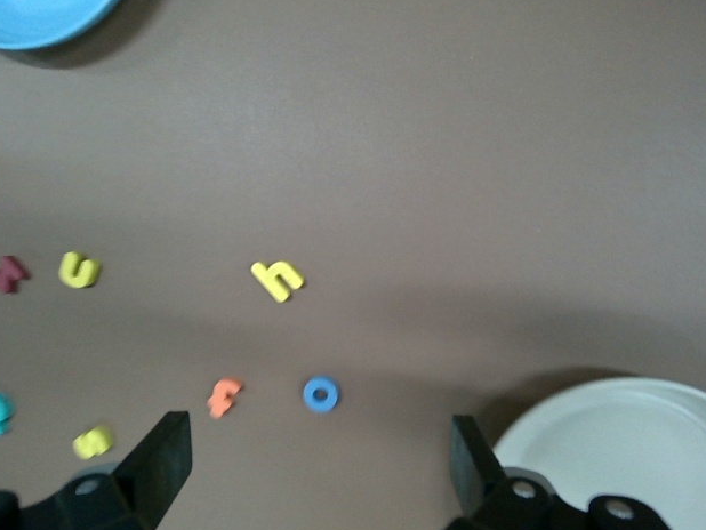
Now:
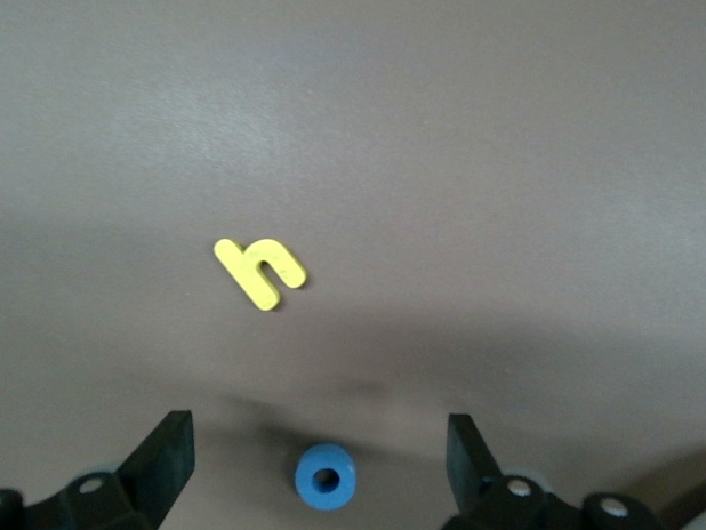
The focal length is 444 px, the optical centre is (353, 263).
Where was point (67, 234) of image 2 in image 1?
[170, 262]
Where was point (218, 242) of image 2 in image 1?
[253, 265]
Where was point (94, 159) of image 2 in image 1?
[182, 219]
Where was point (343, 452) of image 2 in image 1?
[328, 380]
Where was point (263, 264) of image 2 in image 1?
[278, 276]
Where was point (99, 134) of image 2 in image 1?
[184, 205]
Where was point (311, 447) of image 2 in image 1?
[310, 378]
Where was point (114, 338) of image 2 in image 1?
[199, 319]
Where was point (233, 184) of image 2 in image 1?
[259, 230]
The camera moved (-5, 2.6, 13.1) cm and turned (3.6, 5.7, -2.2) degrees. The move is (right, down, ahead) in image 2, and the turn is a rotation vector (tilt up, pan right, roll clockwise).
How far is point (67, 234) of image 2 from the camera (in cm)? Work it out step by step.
In image 1: (170, 262)
Lens distortion: small
Without the rotation = (170, 262) rotated by (-3.6, -5.7, 2.2) degrees = (115, 282)
Shift in x = 115 - 67 = 48 px
Pixels from centre = 115 - 353 = -238 px
Depth = (focal length * move right - pixels from centre * move ahead) / shift = (444 * (-5) - (-238) * 13.1) / 48 = (-2220 - (-3117.8)) / 48 = 897.8 / 48 = 18.7 cm
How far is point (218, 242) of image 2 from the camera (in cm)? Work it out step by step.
In image 1: (253, 265)
Lens distortion: small
Without the rotation = (253, 265) rotated by (-3.6, -5.7, 2.2) degrees = (205, 289)
Shift in y = 289 - 242 = 47 px
Pixels from centre = 289 - 263 = 26 px
Depth = (focal length * move down - pixels from centre * move ahead) / shift = (444 * 2.6 - 26 * 13.1) / 47 = (1154.4 - 340.6) / 47 = 813.8 / 47 = 17.3 cm
